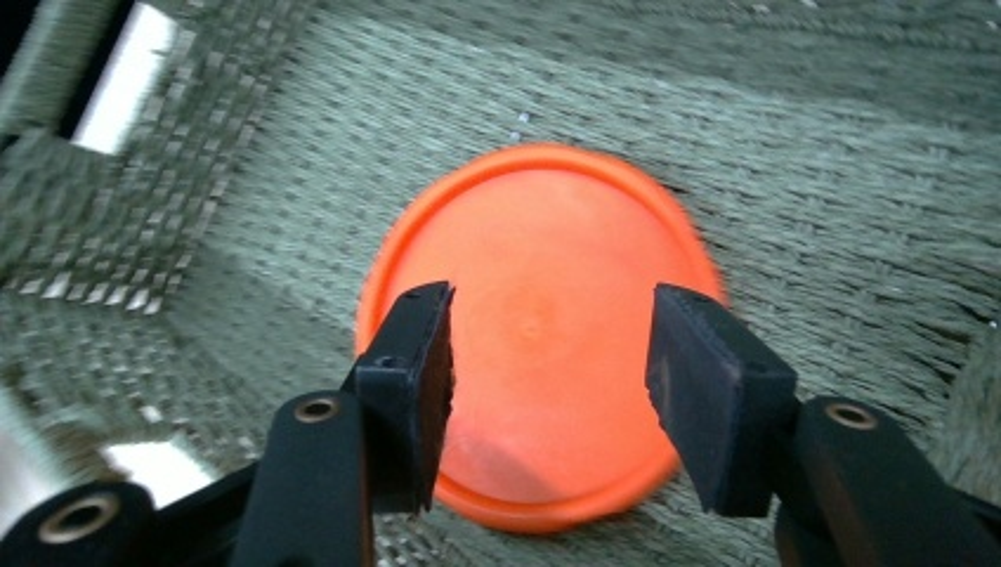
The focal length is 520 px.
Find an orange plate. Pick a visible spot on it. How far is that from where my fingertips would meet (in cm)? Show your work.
Where the fingertips would meet: pixel (540, 313), depth: about 11.2 cm
Orange plate: pixel (553, 232), depth: about 20.5 cm
Forward = object depth - fingertip depth = 20.5 - 11.2 = 9.3 cm
Right of the fingertips: about 1.3 cm
Down from the fingertips: about -2.7 cm
Distance = sqrt(forward^2 + right^2 + down^2) = sqrt(9.3^2 + 1.3^2 + (-2.7)^2) = 9.8 cm
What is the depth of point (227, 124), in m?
0.311
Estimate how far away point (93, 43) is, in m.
0.246
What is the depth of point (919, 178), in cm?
17.1
